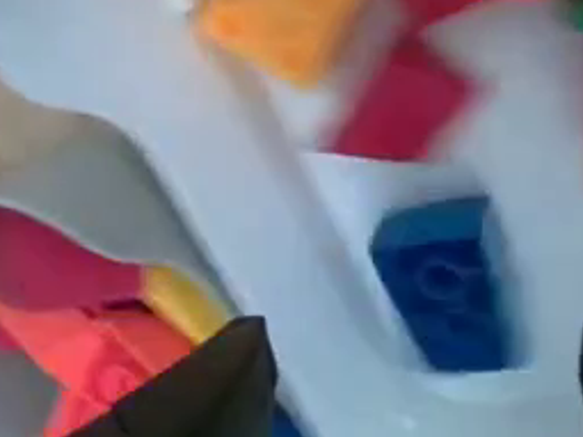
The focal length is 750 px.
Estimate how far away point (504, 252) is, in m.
0.221
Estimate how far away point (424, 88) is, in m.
0.194
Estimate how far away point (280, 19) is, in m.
0.180
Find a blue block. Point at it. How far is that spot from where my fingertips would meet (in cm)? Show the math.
Where the fingertips would meet: at (441, 350), depth: about 10.9 cm
Blue block: at (440, 284), depth: about 20.9 cm
Ahead = object depth - fingertip depth = 20.9 - 10.9 = 10.0 cm
Right of the fingertips: about 0.9 cm
Down from the fingertips: about -0.1 cm
Distance = sqrt(ahead^2 + right^2 + down^2) = sqrt(10.0^2 + 0.9^2 + (-0.1)^2) = 10.0 cm
